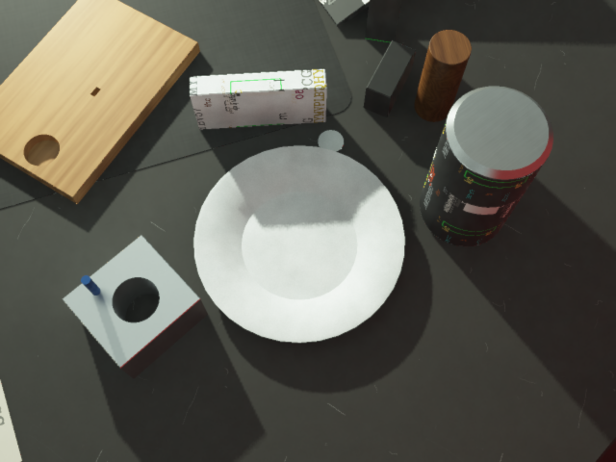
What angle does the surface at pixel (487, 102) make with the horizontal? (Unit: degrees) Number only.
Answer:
0
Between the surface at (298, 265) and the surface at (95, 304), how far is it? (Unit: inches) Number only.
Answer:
6
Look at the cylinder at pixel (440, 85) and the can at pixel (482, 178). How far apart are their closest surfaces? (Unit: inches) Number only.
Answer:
2
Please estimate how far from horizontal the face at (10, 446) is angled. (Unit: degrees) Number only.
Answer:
0
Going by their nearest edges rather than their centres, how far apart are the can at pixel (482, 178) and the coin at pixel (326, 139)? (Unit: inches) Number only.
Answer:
3
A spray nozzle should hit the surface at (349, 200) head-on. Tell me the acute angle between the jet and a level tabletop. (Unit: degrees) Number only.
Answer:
63
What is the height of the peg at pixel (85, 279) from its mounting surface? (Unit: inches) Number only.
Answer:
1
